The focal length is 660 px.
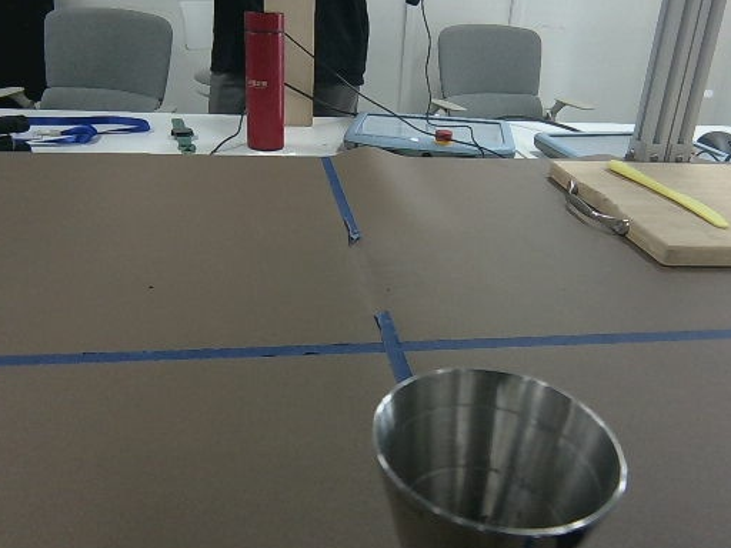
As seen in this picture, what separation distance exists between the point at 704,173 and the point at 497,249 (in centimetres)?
32.1

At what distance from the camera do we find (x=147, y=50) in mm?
2035

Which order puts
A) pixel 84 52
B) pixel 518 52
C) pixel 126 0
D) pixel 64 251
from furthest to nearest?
pixel 518 52 → pixel 126 0 → pixel 84 52 → pixel 64 251

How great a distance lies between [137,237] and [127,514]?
0.29 meters

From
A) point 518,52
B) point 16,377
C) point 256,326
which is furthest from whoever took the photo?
point 518,52

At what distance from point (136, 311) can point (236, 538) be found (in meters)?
0.19

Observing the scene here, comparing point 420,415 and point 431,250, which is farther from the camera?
point 431,250

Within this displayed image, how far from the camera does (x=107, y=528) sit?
255mm

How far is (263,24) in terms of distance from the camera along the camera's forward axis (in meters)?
1.05

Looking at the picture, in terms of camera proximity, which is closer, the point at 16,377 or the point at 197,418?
the point at 197,418

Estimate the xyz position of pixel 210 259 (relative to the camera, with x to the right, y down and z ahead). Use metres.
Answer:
(-0.112, -0.011, 0.480)

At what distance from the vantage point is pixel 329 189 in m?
0.64

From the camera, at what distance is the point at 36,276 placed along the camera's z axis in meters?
0.44

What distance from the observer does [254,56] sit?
1073mm

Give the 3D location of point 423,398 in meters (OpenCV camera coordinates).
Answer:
(0.013, 0.028, 0.148)

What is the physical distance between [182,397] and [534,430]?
0.23m

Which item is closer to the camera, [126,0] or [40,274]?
[40,274]

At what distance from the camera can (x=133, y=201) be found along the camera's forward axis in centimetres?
57.9

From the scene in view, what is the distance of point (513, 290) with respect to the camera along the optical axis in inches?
18.07

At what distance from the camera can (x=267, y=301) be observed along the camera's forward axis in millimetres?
426

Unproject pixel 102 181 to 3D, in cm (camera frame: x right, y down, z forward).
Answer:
(-24.7, -8.7, 62.3)

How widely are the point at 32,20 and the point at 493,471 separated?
243.4cm

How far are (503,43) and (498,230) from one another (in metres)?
2.07
